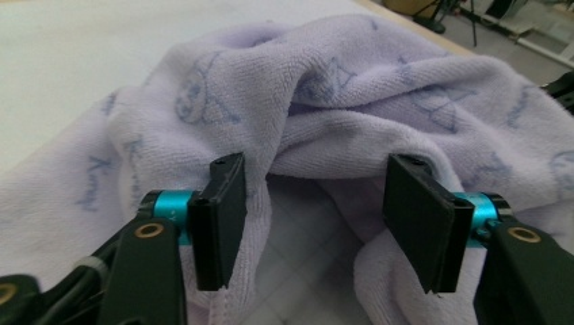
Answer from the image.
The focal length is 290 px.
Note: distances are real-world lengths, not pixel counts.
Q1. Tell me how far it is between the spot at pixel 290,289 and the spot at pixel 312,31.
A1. 10.9 cm.

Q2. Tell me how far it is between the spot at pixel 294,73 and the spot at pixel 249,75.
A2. 1.5 cm.

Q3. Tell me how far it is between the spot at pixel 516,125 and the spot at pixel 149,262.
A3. 14.2 cm.

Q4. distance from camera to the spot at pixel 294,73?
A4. 9.5 cm.

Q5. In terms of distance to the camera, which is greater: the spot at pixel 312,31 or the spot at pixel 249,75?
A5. The spot at pixel 312,31.

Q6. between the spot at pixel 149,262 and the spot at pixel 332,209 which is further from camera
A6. The spot at pixel 332,209.

